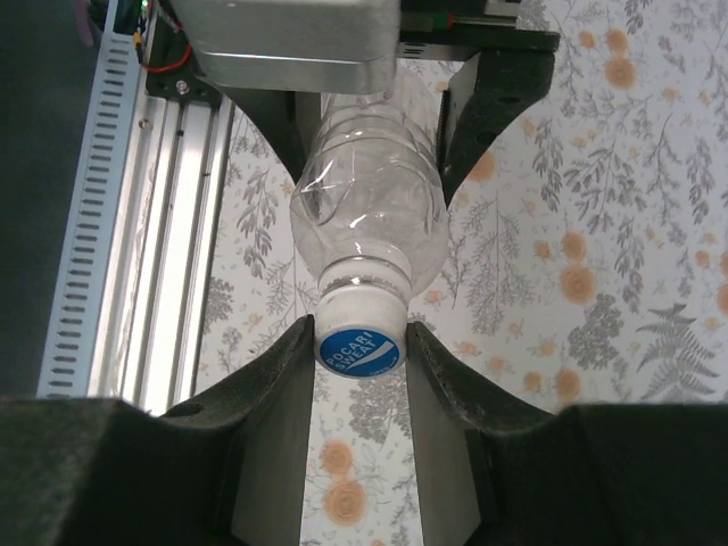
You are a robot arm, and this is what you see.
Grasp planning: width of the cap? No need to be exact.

3 cm

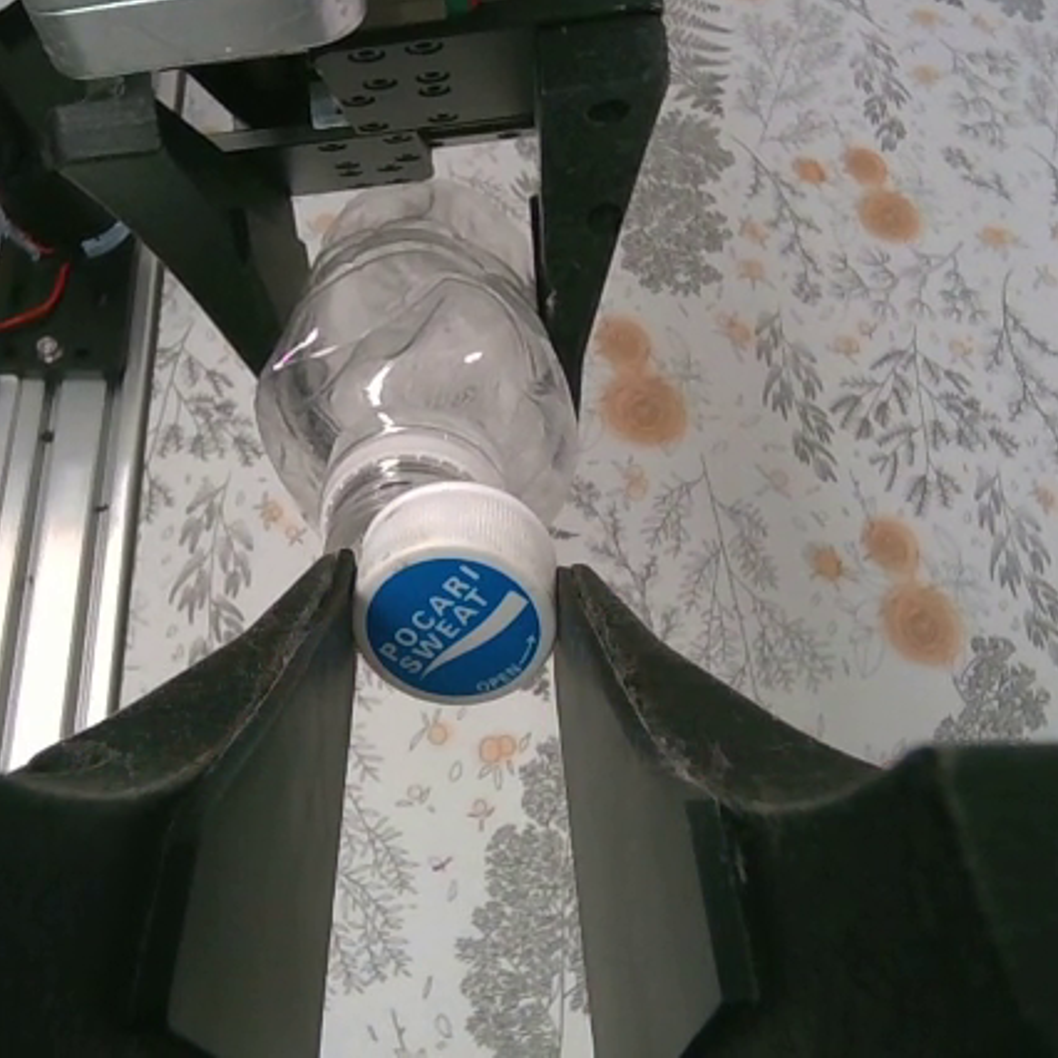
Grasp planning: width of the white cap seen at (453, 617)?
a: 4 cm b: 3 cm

b

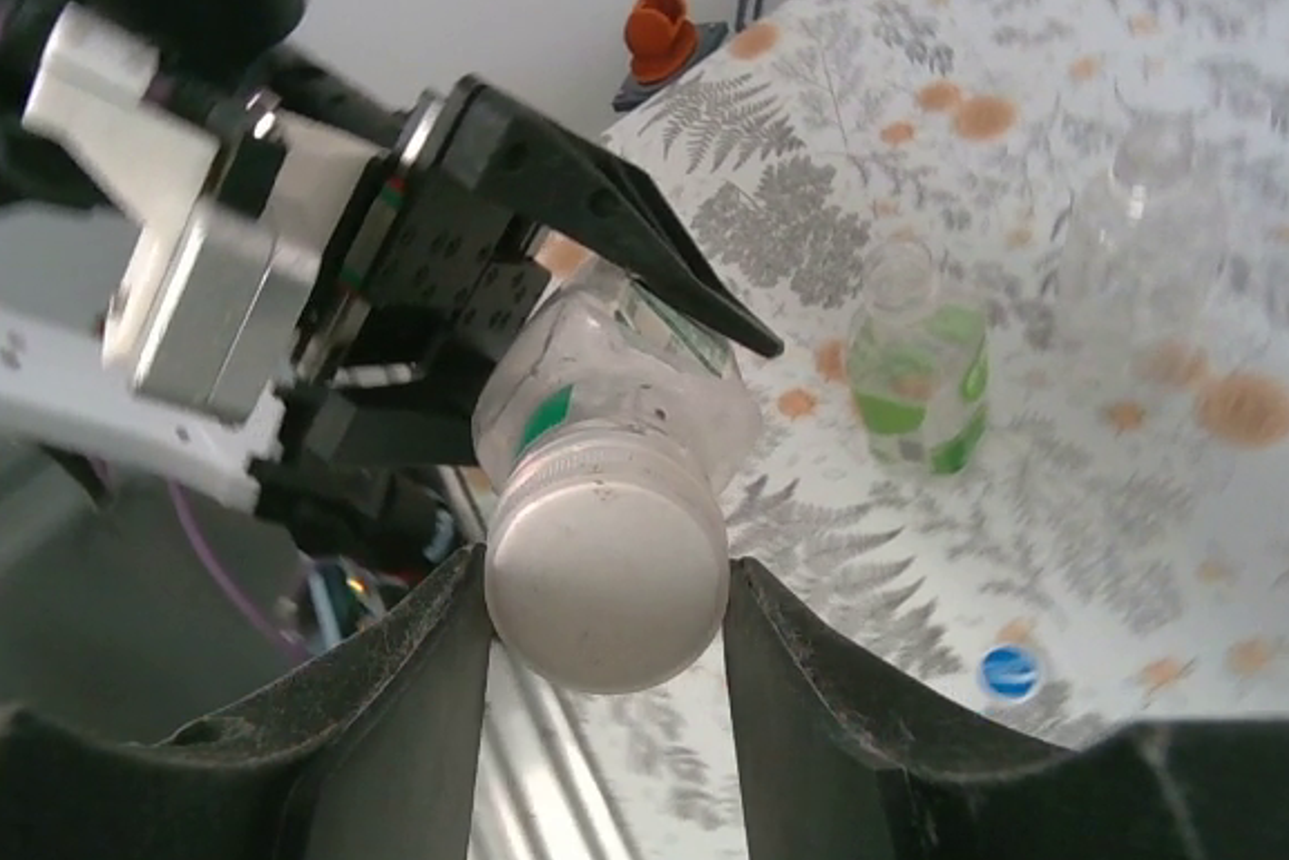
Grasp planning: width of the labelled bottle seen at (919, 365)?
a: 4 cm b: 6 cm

b

